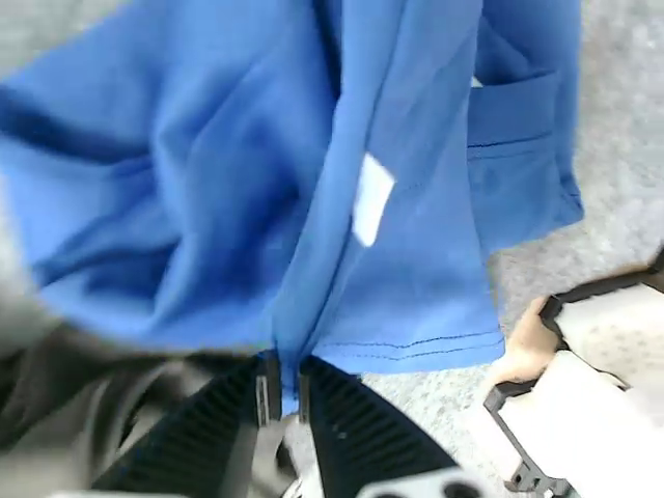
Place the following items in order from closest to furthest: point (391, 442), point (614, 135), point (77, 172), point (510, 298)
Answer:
point (391, 442)
point (77, 172)
point (614, 135)
point (510, 298)

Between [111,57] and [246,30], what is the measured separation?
0.122 feet

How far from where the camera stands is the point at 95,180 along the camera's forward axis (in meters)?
0.130

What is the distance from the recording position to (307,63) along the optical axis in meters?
0.132

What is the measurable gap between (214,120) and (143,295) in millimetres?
58

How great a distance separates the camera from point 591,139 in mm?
184

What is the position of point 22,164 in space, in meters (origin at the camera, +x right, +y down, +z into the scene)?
(-0.082, -0.022, 0.130)

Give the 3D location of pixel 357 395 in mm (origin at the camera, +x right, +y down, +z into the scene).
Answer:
(8, 33, 102)

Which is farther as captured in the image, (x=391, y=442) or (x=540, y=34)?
(x=540, y=34)

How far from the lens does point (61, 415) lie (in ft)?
0.527

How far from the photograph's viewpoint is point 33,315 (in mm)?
167

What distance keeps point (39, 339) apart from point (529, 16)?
0.628 feet

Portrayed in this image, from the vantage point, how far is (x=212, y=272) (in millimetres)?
142

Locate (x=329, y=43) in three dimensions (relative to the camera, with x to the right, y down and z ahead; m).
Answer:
(0.003, -0.057, 0.133)

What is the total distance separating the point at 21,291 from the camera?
163 mm

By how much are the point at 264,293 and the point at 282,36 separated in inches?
2.96

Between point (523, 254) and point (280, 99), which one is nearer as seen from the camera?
point (280, 99)

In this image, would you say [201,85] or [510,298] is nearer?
[201,85]

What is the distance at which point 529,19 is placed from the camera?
14.2cm

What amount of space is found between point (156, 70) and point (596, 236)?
0.189 metres

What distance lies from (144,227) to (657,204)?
0.694 feet

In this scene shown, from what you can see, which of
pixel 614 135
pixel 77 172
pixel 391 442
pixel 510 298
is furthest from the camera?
pixel 510 298

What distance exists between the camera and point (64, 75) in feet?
0.421
